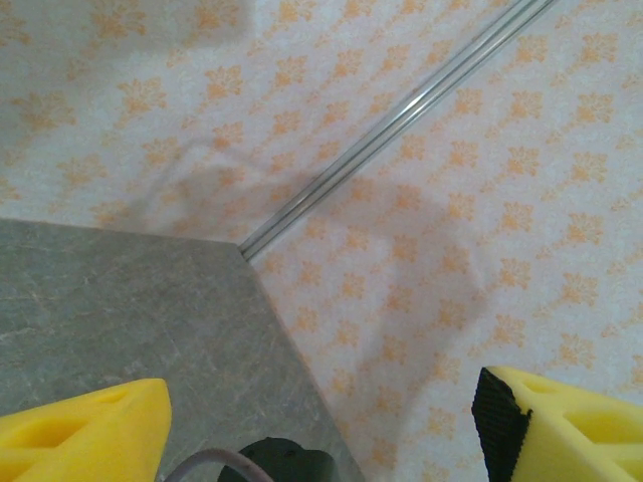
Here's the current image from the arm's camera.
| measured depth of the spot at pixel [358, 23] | 51 centimetres |
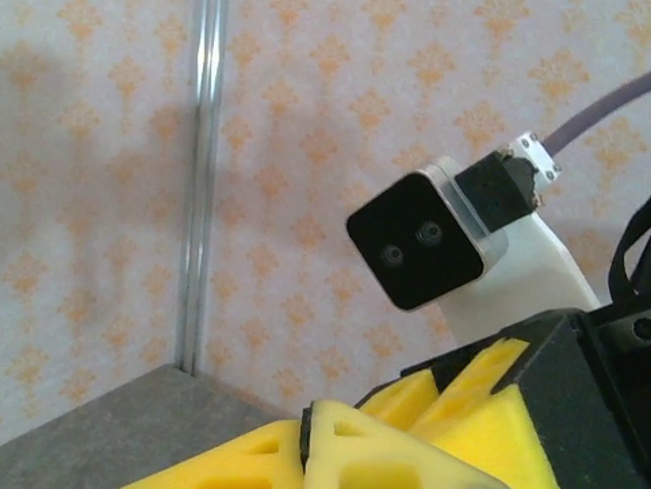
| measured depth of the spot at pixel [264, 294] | 83 centimetres |
